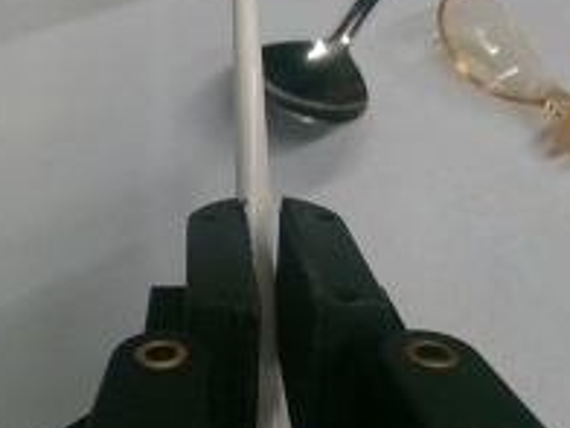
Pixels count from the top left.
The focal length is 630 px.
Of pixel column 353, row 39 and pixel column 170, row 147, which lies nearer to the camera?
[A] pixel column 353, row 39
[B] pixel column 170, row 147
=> [B]
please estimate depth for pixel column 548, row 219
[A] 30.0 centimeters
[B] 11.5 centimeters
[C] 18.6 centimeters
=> [C]
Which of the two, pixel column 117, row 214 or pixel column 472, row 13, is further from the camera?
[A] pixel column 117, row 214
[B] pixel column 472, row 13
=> [B]
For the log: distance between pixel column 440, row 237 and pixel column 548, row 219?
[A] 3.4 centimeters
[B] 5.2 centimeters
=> [A]
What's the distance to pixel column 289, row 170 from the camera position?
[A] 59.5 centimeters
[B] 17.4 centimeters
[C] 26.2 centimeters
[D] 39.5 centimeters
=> [B]
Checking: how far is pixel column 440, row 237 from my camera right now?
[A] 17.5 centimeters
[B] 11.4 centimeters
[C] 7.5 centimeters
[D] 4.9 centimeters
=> [A]
